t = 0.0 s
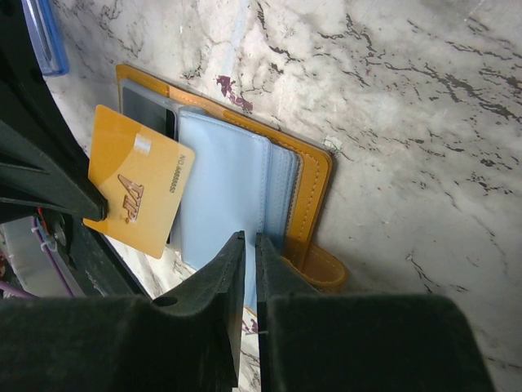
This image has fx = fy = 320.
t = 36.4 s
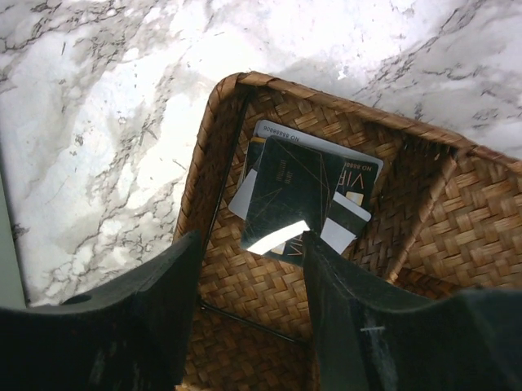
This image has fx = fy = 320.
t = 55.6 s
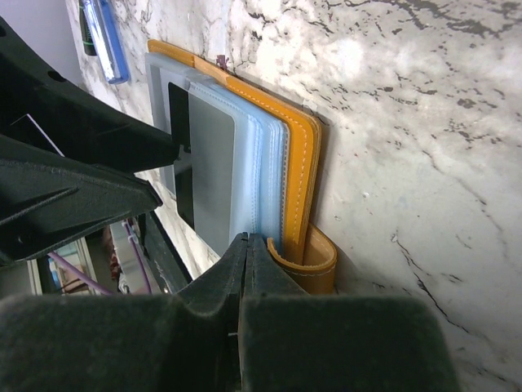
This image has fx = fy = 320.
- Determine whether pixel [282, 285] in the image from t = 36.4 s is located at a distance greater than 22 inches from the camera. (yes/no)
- No.
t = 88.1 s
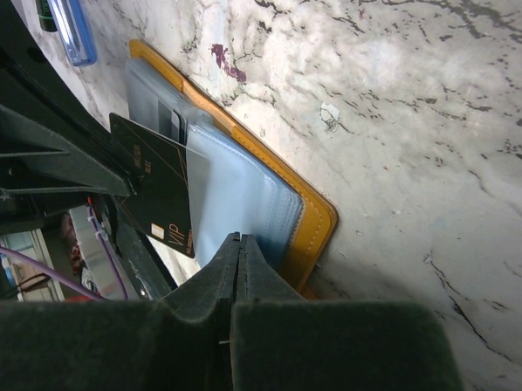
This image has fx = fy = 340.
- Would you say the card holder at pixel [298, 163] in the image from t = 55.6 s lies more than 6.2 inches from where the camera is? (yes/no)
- No.
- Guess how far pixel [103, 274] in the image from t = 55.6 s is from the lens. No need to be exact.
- I'd say 100 inches.
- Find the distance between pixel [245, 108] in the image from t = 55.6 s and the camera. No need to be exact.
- Roughly 5 inches from the viewpoint.
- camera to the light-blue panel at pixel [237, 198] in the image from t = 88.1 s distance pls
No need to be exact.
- Roughly 6 inches.
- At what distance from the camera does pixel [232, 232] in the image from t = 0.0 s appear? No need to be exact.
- I'd estimate 6 inches.
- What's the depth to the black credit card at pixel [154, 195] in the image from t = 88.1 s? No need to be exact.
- About 7 inches from the camera.
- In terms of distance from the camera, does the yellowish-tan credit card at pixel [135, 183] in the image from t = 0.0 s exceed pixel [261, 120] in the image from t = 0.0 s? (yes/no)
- Yes.
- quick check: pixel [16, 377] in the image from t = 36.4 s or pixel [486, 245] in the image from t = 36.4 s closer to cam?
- Pixel [16, 377] in the image from t = 36.4 s is in front.
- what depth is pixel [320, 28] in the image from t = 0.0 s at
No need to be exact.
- Somewhere near 4 inches.
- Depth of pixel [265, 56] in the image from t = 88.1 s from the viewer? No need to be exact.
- The camera is 5 inches from pixel [265, 56] in the image from t = 88.1 s.
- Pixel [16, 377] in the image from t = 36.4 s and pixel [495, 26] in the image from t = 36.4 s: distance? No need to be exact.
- I'd say 10 inches.
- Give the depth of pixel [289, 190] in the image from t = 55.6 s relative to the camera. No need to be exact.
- Estimated at 5 inches.
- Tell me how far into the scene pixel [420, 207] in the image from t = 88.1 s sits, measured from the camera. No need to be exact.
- Approximately 3 inches.
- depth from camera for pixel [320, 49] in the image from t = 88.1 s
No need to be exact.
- Depth: 4 inches.
